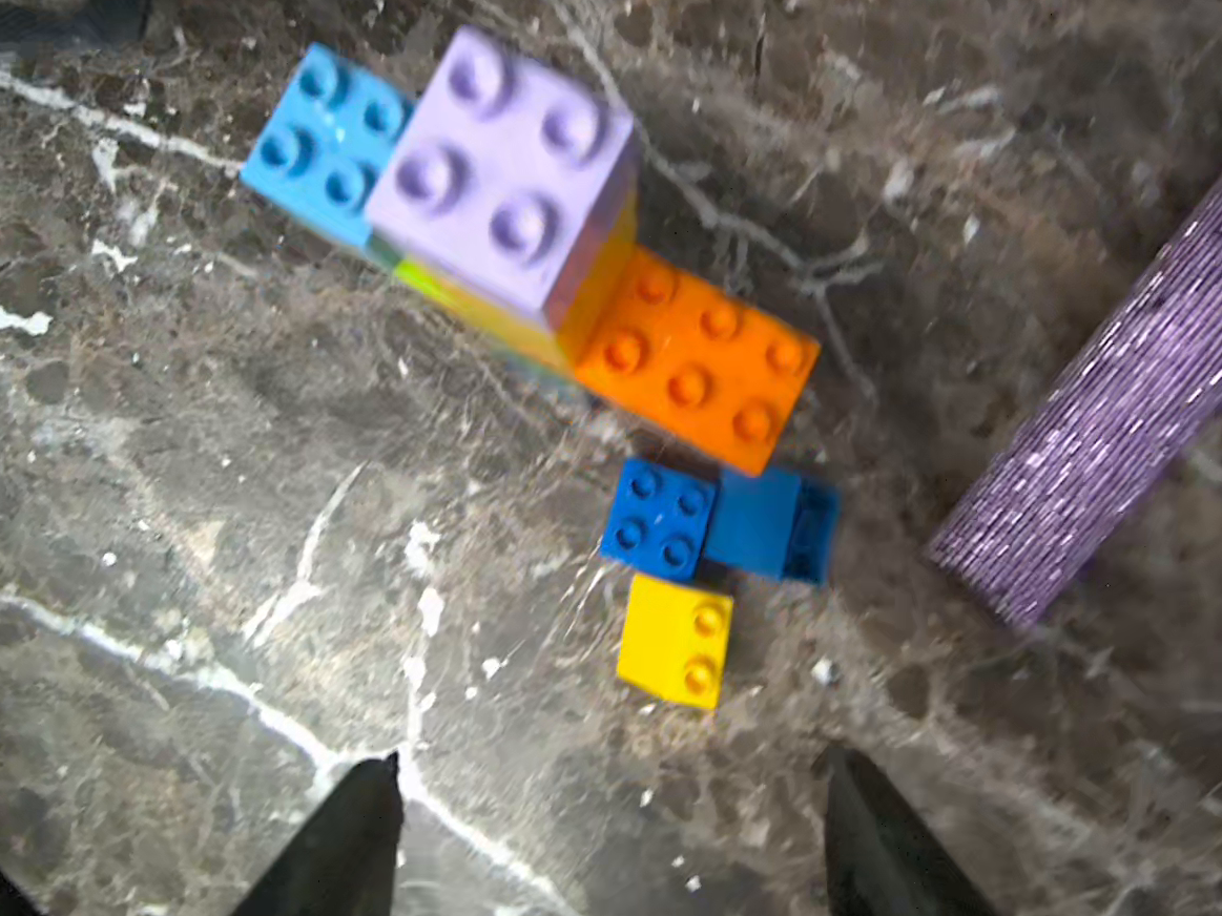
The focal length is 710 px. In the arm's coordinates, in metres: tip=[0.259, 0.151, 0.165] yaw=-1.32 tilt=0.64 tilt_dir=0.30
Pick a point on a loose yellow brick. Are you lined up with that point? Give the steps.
Loose yellow brick: at (675, 643)
Spot straight below the gripper: (616, 631)
Gap right in the picture ~ 0.018 m
Gap up in the picture ~ -0.002 m
Picture right, in the arm's axes = (cos(yaw), sin(yaw)) = (cos(-1.32), sin(-1.32)) = (0.248, -0.969)
Picture up, in the arm's axes = (-sin(yaw), cos(yaw)) = (0.969, 0.248)
Move = gap right * picture right + gap up * picture up = 0.018 * (0.248, -0.969) + (-0.002) * (0.969, 0.248) = (0.003, -0.018) m
New position = tip + move = (0.259, 0.151) + (0.003, -0.018) = (0.262, 0.133) m
Length of the move = sqrt(0.003**2 + (-0.018)**2) = 0.018 m
Lined up (within 0.02 m)? 0.018 < 0.02, so yes
